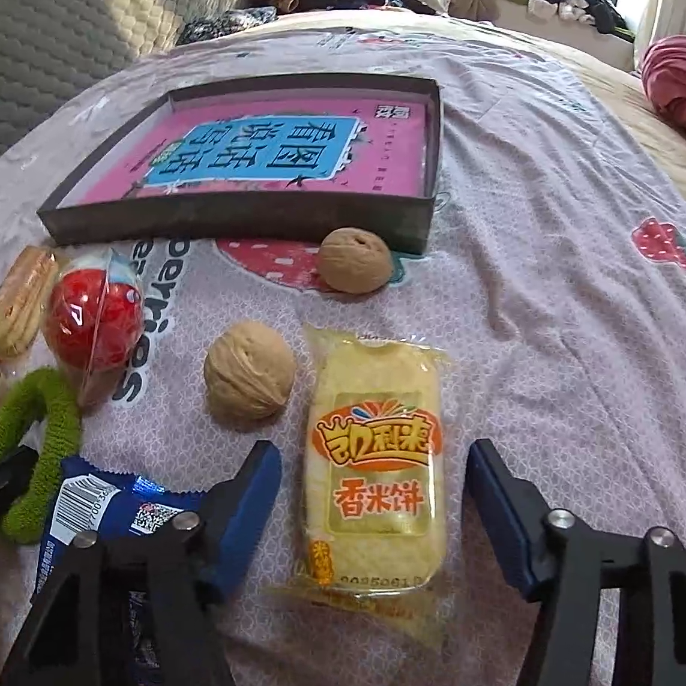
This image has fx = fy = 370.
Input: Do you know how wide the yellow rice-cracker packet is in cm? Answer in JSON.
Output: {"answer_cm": 3.9}
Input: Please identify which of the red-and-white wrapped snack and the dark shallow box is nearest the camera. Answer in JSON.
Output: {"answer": "red-and-white wrapped snack"}
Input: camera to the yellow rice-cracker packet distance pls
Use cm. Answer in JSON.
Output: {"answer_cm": 9.5}
